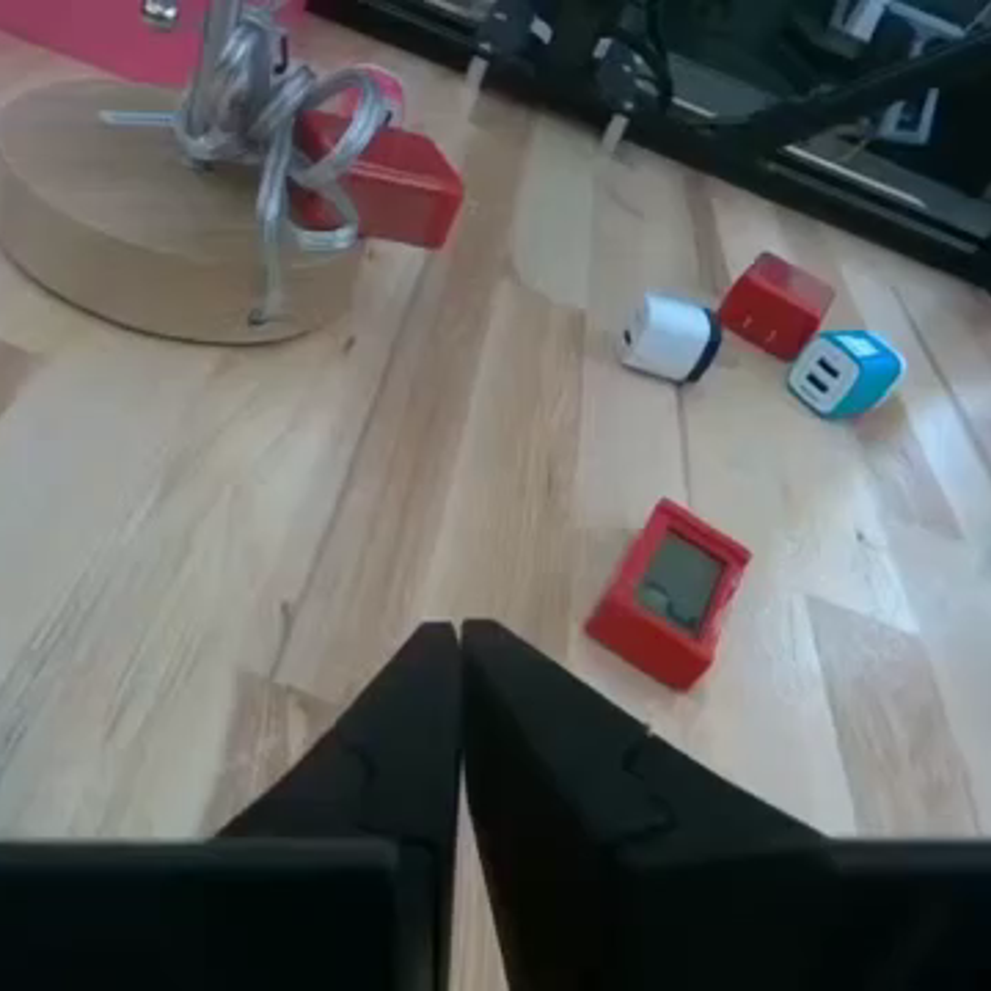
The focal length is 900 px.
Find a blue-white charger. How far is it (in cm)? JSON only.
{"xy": [849, 370], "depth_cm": 40.9}
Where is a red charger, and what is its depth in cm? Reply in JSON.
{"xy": [774, 306], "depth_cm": 45.1}
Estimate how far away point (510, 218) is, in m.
0.480
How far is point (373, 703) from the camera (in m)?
0.082
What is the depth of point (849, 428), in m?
0.426
